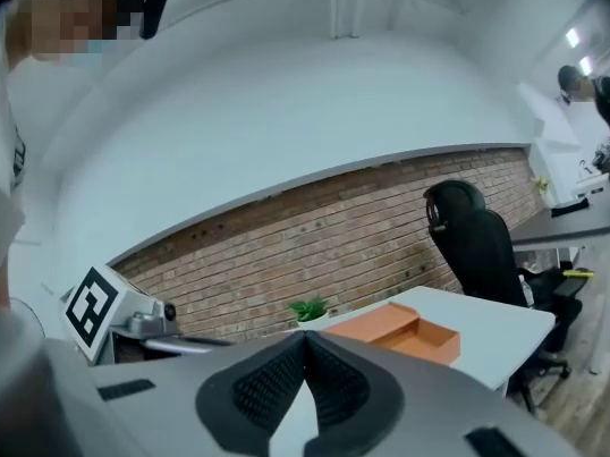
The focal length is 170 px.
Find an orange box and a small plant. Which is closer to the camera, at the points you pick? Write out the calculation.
Orange box: pixel (395, 328), depth ≈ 35.0 cm
Small plant: pixel (311, 310), depth ≈ 52.8 cm
Comparison: 35.0 < 52.8
Closer: orange box
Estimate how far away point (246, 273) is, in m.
0.916
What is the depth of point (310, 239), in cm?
91.6
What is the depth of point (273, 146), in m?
0.827
